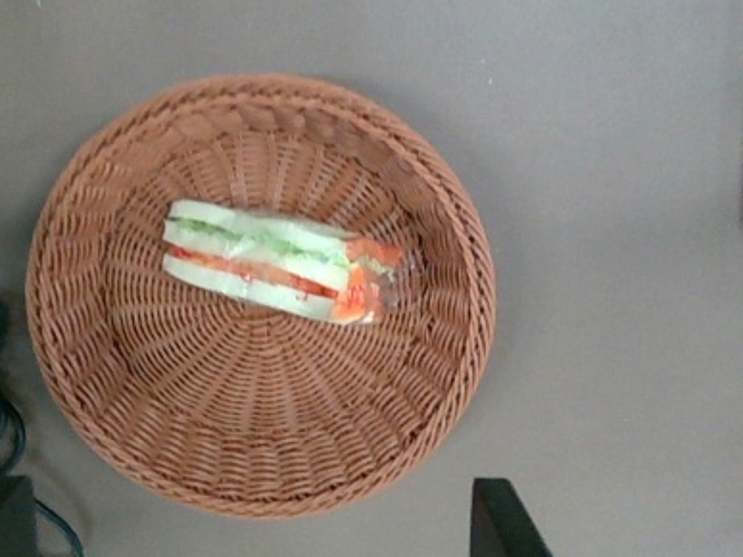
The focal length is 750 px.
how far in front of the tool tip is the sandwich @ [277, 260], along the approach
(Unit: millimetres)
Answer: About 257 millimetres
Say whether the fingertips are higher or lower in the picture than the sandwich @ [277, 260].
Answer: Lower
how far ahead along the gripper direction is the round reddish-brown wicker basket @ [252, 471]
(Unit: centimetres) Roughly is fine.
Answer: About 34 centimetres
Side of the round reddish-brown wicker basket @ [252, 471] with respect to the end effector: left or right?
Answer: Left
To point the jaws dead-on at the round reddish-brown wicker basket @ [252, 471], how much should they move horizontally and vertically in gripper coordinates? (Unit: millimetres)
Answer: 30 millimetres to the left, then 162 millimetres down
